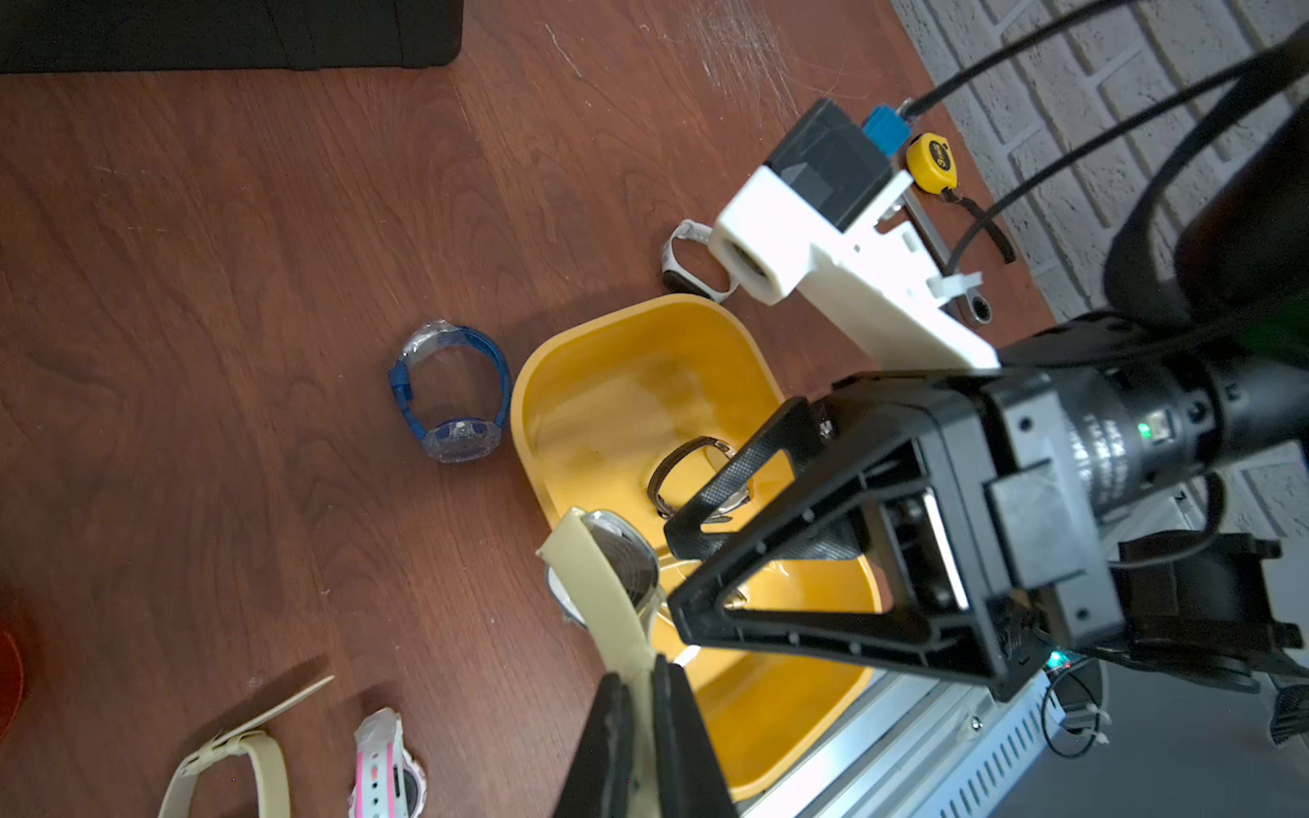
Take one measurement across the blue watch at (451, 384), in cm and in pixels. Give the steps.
True span: about 8.0 cm
Opposite edges: (423, 327), (487, 454)
Span in the image = sqrt((487 - 423)^2 + (454 - 327)^2) = 142 px
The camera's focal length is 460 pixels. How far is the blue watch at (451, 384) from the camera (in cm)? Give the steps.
Depth = focal length * true span / span in the image = 460 * 8.0 / 142 = 25.9 cm
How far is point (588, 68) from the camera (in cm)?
39.4
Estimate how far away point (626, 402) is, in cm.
32.1
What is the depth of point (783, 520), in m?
0.13
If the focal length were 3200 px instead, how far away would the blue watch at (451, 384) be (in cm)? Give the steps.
Depth = focal length * true span / span in the image = 3200 * 8.0 / 142 = 180.3 cm
